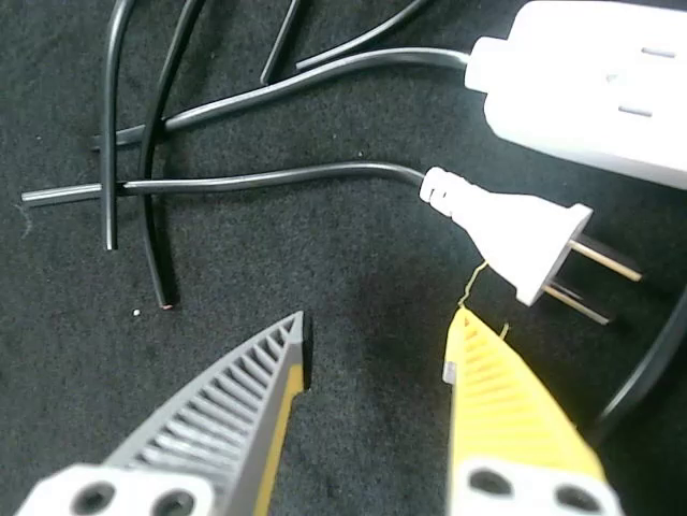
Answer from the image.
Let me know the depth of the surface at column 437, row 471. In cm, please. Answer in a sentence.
The surface at column 437, row 471 lies at roughly 12.9 cm from the camera.
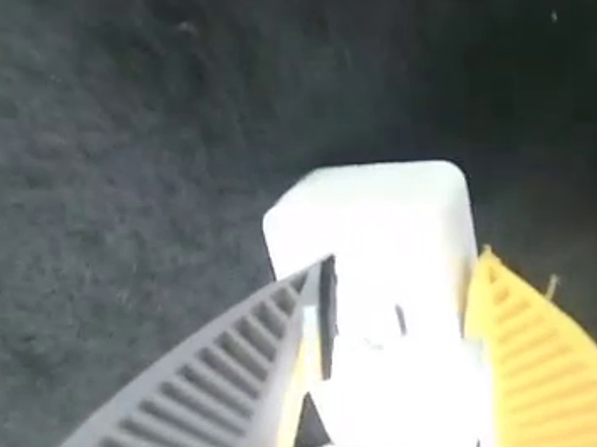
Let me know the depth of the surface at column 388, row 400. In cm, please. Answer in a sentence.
The surface at column 388, row 400 lies at roughly 13.1 cm from the camera.
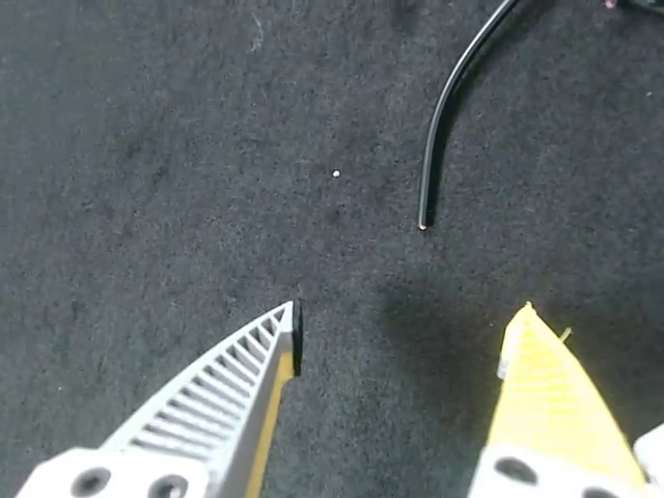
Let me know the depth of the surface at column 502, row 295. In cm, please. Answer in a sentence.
The surface at column 502, row 295 lies at roughly 13.3 cm from the camera.
